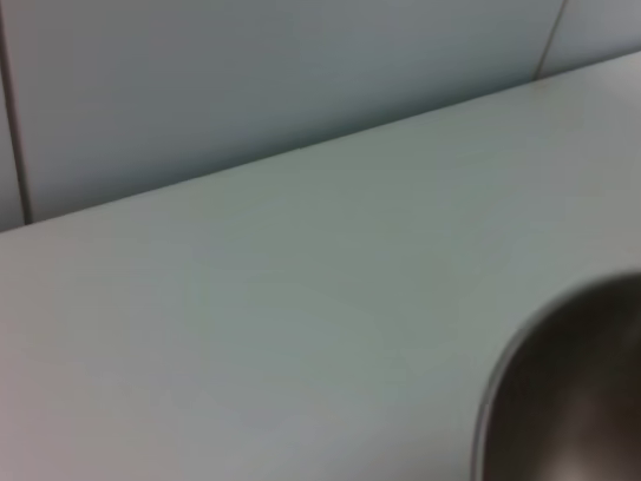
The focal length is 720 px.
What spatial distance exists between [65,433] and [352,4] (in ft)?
0.87

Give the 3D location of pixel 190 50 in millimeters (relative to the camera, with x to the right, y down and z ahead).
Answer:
(-63, -93, 349)

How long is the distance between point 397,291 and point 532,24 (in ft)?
0.88

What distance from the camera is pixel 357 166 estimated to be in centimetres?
41.6

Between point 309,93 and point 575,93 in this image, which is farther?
point 575,93

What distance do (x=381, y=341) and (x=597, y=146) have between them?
235mm

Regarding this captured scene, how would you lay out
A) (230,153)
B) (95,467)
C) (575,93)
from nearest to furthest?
(95,467) → (230,153) → (575,93)

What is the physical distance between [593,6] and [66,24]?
403 mm

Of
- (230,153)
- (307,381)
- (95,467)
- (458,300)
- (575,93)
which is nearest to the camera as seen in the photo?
(95,467)

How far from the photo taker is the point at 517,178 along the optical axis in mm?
430

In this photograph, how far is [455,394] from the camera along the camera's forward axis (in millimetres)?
306

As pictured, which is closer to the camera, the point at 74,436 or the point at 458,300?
the point at 74,436

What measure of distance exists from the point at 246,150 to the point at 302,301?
0.394 feet

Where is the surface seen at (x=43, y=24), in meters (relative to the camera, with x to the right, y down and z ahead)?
(-0.116, -0.091, 0.298)

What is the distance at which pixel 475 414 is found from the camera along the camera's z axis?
0.985 feet

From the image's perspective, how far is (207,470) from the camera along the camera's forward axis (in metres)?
0.27

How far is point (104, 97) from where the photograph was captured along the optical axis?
0.34 meters

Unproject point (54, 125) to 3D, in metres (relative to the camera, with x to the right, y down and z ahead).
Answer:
(-0.123, -0.053, 0.330)

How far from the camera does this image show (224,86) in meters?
0.38

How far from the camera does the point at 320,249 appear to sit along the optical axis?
360 mm

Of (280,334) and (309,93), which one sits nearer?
(280,334)

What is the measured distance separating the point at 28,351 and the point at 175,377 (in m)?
0.06

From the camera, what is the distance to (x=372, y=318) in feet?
1.09
